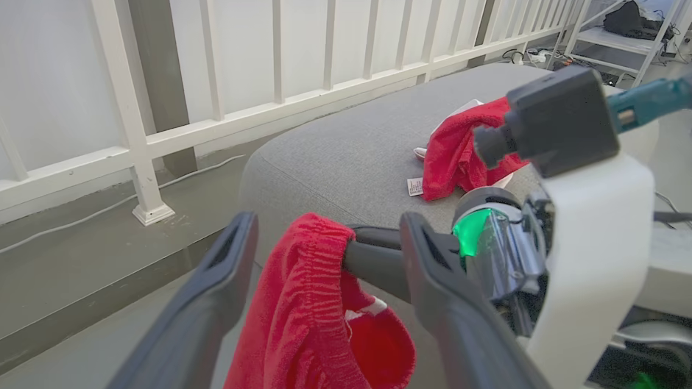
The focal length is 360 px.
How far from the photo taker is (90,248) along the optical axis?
0.695 metres

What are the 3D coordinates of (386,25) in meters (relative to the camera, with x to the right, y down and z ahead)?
(0.135, -0.576, 1.240)

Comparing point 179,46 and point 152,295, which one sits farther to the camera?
point 179,46

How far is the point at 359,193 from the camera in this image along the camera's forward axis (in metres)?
0.510

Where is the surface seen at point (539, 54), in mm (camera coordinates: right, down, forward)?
(1381, -1004, 2678)

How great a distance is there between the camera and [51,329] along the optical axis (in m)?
0.567

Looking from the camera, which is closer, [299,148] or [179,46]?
[299,148]

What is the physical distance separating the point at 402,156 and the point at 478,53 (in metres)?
1.464

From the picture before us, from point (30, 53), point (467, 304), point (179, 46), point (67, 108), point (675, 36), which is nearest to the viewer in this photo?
point (467, 304)

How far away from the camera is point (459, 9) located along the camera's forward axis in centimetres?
147.7

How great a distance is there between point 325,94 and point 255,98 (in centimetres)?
25.3

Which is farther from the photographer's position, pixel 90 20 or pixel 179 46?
pixel 179 46

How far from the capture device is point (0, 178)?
0.563 meters

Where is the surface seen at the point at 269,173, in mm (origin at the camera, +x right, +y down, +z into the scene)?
(-126, -34, 581)

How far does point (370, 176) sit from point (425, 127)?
0.597 feet

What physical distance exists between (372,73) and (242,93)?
426 mm

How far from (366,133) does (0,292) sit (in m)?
0.721

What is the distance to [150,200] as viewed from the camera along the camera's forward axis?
77.2 centimetres

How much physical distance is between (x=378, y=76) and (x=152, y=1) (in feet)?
2.377

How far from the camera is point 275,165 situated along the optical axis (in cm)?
58.1

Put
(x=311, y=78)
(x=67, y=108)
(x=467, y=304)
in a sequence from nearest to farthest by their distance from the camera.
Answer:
1. (x=467, y=304)
2. (x=67, y=108)
3. (x=311, y=78)

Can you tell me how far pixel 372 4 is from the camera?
106.6 centimetres

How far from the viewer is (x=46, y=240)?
69.7 centimetres
